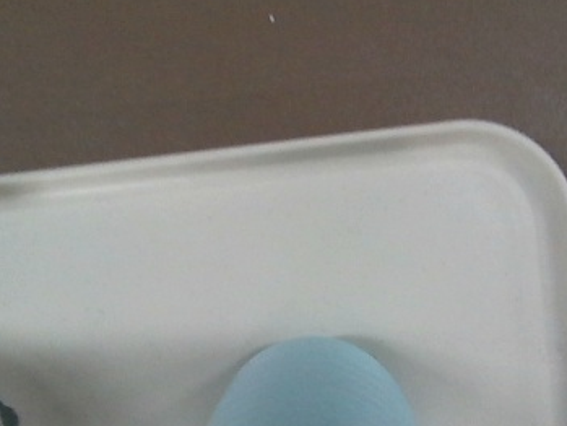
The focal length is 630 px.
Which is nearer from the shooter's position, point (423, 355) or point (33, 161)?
point (423, 355)

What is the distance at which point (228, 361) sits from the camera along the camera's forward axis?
0.204 meters

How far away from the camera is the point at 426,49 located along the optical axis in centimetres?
20.6

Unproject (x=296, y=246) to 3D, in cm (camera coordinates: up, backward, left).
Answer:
(-1.1, -20.4, -0.4)

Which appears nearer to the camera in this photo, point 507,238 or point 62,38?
point 507,238

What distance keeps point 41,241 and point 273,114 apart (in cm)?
8.7

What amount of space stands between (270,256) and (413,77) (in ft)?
0.241

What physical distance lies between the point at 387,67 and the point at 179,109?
0.069 meters

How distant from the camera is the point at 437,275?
0.649ft

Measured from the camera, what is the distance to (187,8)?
0.706 ft

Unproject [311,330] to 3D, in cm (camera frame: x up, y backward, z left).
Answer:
(-3.8, -20.2, -0.9)

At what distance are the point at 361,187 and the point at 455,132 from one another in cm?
3.4

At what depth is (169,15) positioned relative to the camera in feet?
0.707

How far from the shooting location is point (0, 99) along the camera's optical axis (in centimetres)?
22.0

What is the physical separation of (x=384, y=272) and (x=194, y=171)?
70 millimetres

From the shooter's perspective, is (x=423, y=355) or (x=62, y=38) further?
(x=62, y=38)

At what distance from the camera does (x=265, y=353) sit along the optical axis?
19.8 cm

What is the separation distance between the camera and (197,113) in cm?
21.2

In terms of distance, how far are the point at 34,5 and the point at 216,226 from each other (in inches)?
3.67

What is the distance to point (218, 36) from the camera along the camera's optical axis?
21.3cm

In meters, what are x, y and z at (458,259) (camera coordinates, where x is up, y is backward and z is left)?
(-0.015, -0.197, -0.056)
